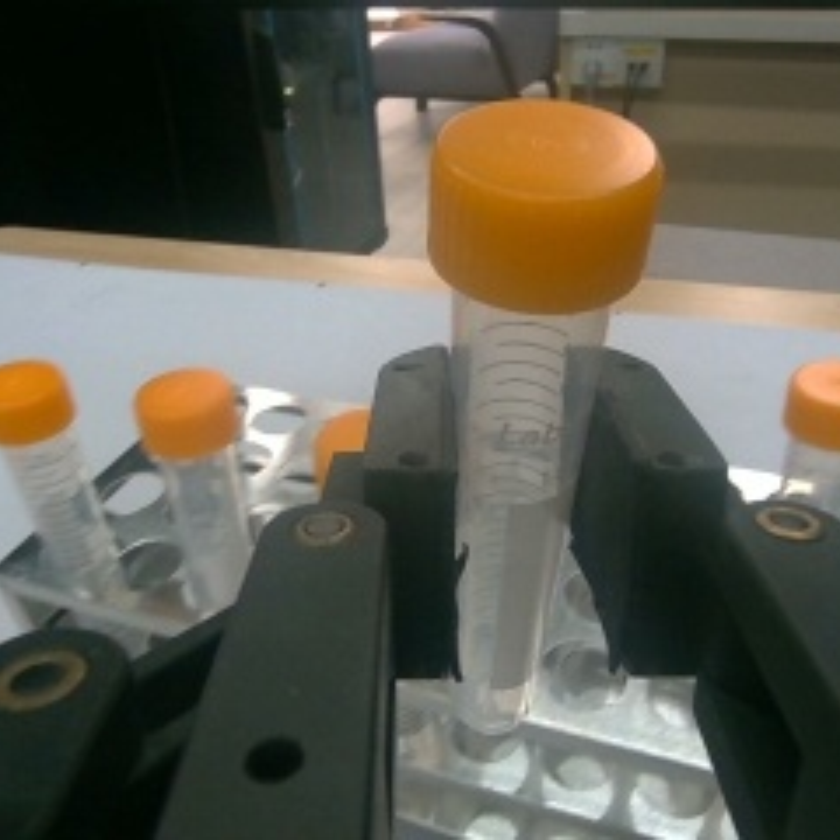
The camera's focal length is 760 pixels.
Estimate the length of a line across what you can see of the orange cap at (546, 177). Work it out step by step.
Physical span ≈ 1.8 cm
Edge pixels: (535, 309), (553, 103)
Apparent span = √((553 − 535)² + (309 − 103)²) = 207 px
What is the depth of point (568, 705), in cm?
16.0
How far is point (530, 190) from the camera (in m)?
0.055
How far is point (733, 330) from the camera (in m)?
0.447
